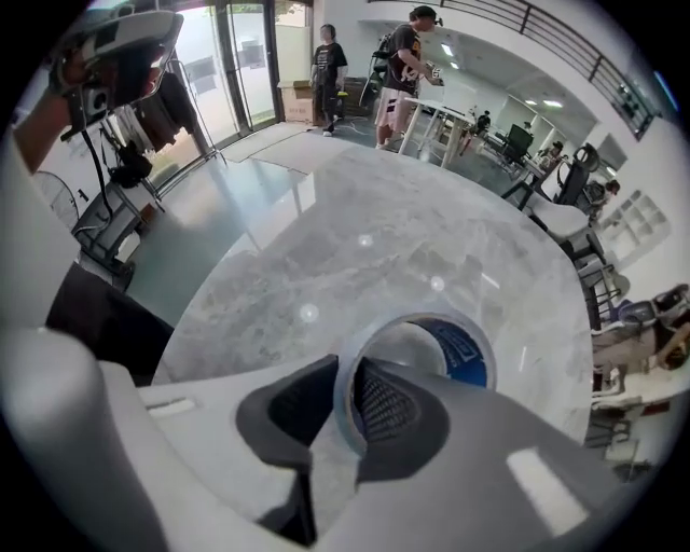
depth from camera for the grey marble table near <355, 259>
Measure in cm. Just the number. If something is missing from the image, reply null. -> 18.5
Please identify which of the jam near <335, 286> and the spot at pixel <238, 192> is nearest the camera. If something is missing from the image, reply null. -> null
